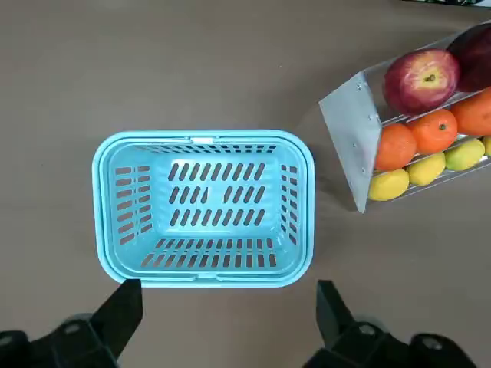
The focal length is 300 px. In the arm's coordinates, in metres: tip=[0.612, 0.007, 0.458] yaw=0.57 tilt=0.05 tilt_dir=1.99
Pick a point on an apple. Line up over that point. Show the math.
Apple: pixel (422, 80)
Where the gripper would land: (245, 195)
Error right in the image ≈ 0.209 m
Error up in the image ≈ 0.158 m
Image right, in the arm's axes = (cos(yaw), sin(yaw)) = (cos(0.57), sin(0.57)) = (0.842, 0.540)
Image up, in the arm's axes = (-sin(yaw), cos(yaw)) = (-0.540, 0.842)
Move = error right × image right + error up × image up = 0.209 × (0.842, 0.540) + 0.158 × (-0.540, 0.842) = (0.091, 0.246) m
New position = tip + move = (0.612, 0.007) + (0.091, 0.246) = (0.703, 0.253) m
Distance to move = √(0.091² + 0.246²) = 0.262 m
Already lined up (within 0.02 m)? 0.262 ≥ 0.02, so no
